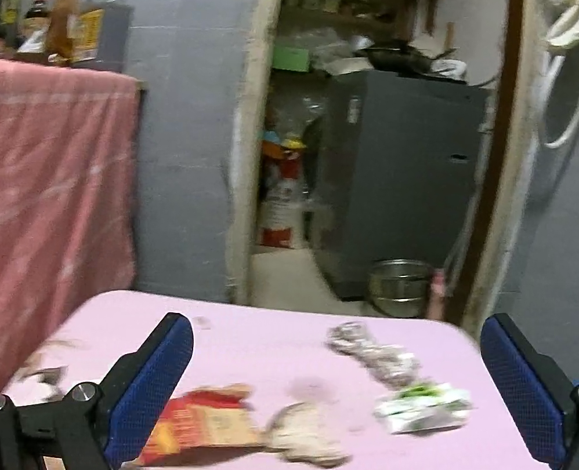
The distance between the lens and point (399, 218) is 122.4 cm.
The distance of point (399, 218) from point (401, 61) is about 58.8 cm.
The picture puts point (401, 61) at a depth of 115.2 cm.
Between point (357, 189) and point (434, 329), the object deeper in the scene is point (357, 189).
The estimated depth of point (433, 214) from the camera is 123.3 cm.
